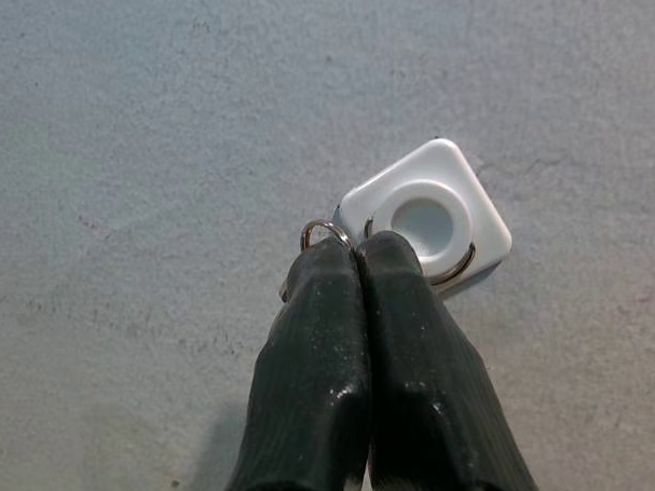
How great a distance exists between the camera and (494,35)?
4.67 inches

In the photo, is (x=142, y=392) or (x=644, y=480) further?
(x=142, y=392)

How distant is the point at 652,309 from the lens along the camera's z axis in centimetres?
12.2

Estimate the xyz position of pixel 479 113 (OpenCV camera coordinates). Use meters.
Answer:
(0.044, -0.038, 0.124)

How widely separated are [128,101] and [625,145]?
0.520 feet

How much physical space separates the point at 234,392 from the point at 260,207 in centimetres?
7.3

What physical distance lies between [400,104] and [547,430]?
0.11 meters

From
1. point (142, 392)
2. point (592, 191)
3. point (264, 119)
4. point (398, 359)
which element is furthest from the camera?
point (142, 392)

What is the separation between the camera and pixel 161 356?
17.5 centimetres

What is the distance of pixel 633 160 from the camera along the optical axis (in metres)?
0.12

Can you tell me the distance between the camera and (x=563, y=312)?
0.423 feet

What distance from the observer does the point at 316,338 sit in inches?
2.42

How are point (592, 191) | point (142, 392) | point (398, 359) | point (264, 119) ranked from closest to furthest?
1. point (398, 359)
2. point (592, 191)
3. point (264, 119)
4. point (142, 392)

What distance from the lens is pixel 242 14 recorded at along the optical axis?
5.38 inches

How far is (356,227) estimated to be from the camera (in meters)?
0.14

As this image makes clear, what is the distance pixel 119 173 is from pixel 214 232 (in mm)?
44

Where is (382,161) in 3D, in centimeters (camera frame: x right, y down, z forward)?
(1.7, -2.6, 13.4)

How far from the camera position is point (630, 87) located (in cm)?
11.3

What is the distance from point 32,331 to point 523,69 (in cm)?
21.6

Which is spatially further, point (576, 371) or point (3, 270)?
point (3, 270)

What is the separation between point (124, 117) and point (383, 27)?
0.10 metres

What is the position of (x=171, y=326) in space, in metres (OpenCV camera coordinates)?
(-0.061, 0.032, 0.171)

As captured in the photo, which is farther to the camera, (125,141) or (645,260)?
(125,141)
